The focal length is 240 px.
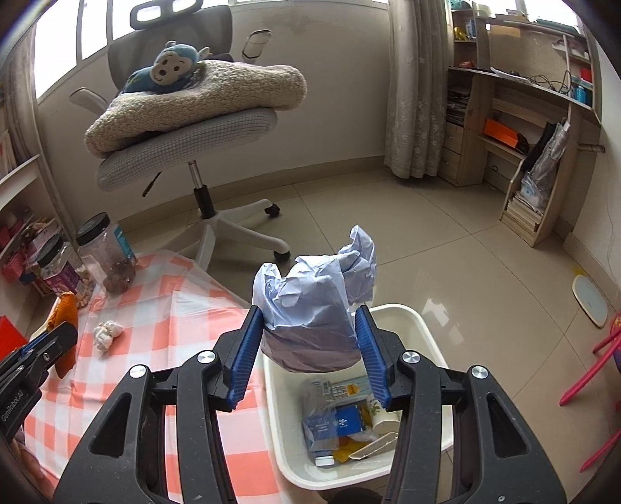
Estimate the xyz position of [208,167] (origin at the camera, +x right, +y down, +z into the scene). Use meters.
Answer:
(-0.540, -0.457, 1.131)

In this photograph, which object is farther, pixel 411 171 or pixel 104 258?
pixel 411 171

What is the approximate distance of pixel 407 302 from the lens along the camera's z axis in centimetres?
65.8

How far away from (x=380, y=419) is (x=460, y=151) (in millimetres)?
1332

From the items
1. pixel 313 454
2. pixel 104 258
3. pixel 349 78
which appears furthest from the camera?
pixel 349 78

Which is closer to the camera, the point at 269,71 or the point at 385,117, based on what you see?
the point at 269,71

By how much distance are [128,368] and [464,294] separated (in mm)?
874

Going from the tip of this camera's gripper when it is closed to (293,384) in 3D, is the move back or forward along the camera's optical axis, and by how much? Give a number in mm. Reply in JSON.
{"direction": "forward", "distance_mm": 270}

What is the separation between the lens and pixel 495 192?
1155 millimetres

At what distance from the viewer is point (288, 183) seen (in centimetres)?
131.2

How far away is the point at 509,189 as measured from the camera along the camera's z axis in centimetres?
81.5

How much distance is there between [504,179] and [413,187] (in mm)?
708

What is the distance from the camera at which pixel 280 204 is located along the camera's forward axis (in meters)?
1.144

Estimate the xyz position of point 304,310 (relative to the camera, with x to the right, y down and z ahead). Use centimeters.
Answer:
(-0.2, 2.5, 10.3)

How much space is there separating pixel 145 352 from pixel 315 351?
34.4cm

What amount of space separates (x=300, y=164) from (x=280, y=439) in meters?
1.288

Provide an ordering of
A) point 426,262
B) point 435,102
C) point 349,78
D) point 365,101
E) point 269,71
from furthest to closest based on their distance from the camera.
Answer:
point 365,101
point 349,78
point 435,102
point 426,262
point 269,71

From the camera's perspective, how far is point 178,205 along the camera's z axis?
3.895 feet

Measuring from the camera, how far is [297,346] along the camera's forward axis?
11.1 centimetres

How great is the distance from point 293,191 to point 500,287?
1.070 m

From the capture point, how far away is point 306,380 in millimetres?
424

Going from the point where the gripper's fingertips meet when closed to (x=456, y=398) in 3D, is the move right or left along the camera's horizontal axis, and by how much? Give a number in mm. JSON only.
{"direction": "right", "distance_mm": 49}

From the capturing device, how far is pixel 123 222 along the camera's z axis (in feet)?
3.608

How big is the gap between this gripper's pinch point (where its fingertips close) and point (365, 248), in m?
0.050

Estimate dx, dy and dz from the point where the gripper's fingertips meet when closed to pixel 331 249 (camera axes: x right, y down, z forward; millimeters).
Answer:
(73, -51, 730)

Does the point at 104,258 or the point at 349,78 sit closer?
the point at 104,258

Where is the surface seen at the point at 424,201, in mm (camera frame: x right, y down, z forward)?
(569, -262, 1082)
